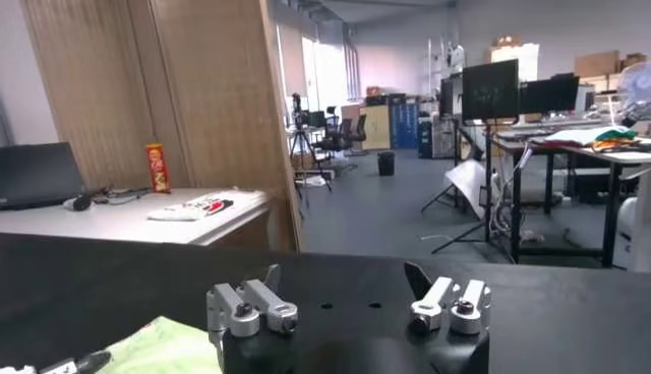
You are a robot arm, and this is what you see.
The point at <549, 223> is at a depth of 2.7 m.
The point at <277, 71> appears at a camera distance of 1.0 m.
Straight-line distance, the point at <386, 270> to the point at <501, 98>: 1.7 m.
